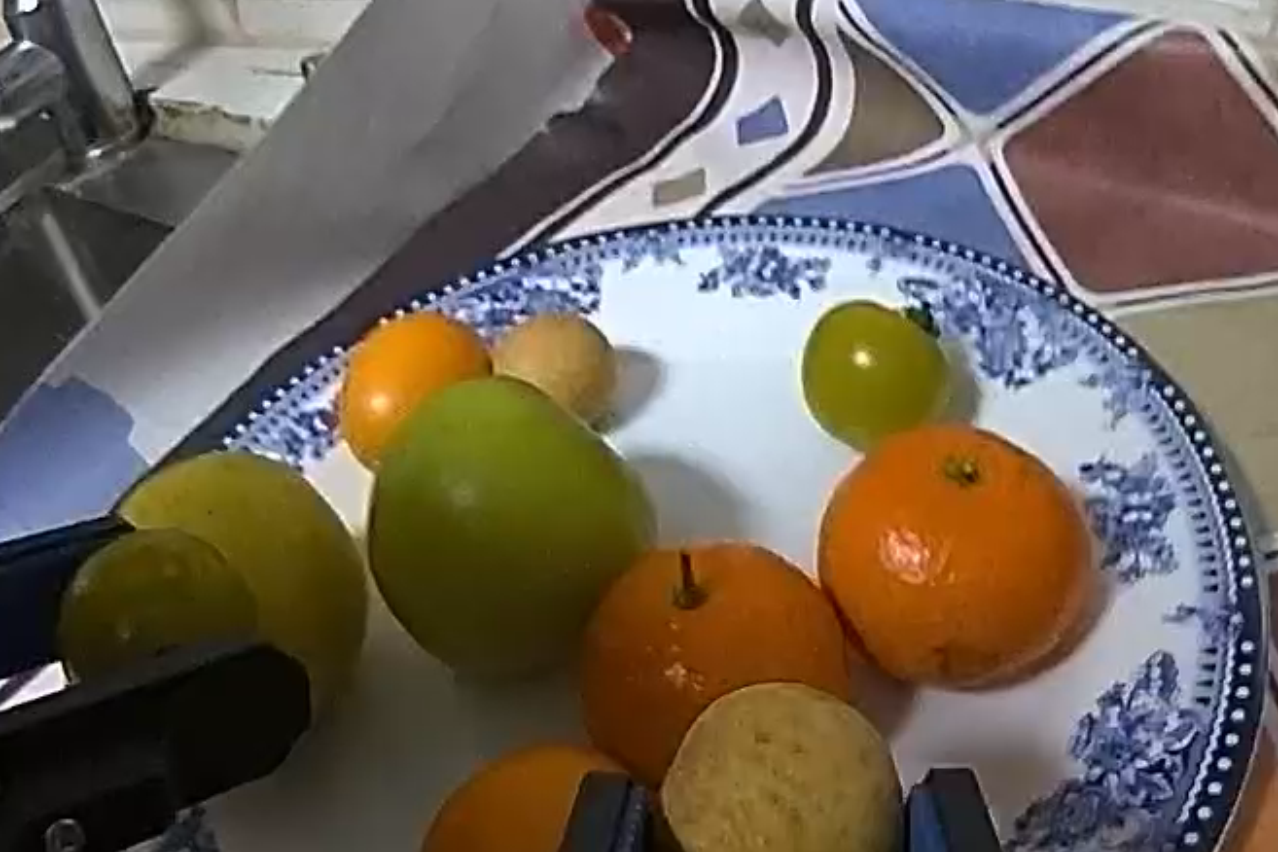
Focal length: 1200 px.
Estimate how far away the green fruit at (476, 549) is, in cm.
19.6
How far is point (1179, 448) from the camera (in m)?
0.20
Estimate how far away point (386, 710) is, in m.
0.20
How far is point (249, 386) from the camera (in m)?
0.29
